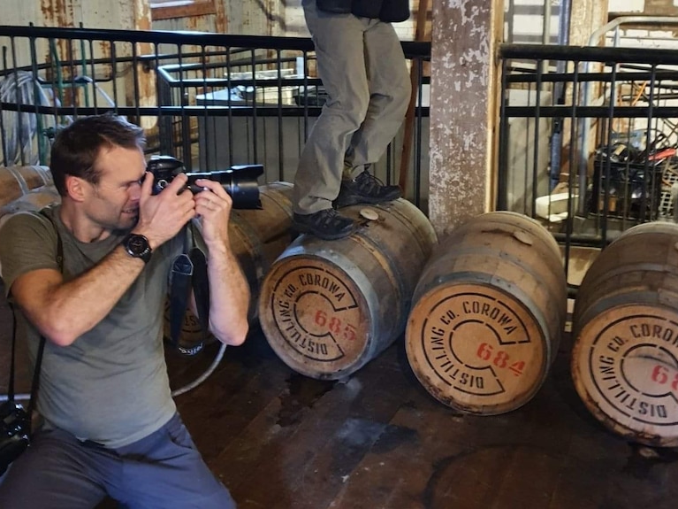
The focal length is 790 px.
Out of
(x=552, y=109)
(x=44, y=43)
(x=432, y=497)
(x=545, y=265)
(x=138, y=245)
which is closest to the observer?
(x=138, y=245)

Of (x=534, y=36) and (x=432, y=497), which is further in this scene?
(x=534, y=36)

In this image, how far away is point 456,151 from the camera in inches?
130

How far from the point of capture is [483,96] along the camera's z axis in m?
3.20

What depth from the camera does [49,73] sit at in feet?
25.6

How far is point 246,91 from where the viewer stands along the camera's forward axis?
274 inches

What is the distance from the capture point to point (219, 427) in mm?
2612

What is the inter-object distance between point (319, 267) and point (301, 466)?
2.31 ft

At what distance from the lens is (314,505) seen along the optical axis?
2177mm

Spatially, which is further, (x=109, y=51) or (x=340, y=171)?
(x=109, y=51)

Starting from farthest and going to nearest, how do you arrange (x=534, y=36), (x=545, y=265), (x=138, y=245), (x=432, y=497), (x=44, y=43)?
(x=534, y=36), (x=44, y=43), (x=545, y=265), (x=432, y=497), (x=138, y=245)

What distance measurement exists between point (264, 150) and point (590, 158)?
15.6ft

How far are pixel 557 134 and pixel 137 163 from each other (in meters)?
7.64

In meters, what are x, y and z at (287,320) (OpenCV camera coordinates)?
(-0.19, 0.24, 2.85)

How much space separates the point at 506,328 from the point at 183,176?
1.21 meters

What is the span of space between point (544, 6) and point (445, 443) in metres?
8.22

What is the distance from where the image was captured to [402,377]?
2.97 metres

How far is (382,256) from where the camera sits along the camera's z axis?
2.85 metres

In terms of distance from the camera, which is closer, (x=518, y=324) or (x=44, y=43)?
(x=518, y=324)

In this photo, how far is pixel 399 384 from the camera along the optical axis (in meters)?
2.91

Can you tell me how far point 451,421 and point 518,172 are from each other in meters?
5.52

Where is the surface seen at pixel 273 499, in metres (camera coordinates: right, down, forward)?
(-0.18, 0.69, 2.21)

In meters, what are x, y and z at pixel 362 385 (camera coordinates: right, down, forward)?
(0.09, 0.48, 2.91)
